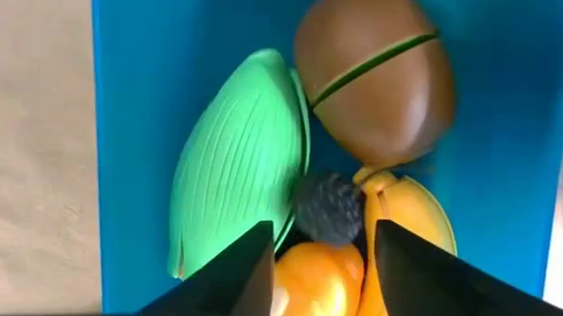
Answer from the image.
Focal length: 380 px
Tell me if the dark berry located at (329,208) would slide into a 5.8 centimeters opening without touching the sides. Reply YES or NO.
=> YES
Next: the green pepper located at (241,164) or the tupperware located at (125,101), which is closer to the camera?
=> the green pepper
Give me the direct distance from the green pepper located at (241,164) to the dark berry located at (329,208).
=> 3.5 centimeters
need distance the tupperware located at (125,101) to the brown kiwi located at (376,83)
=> 12.0 centimeters
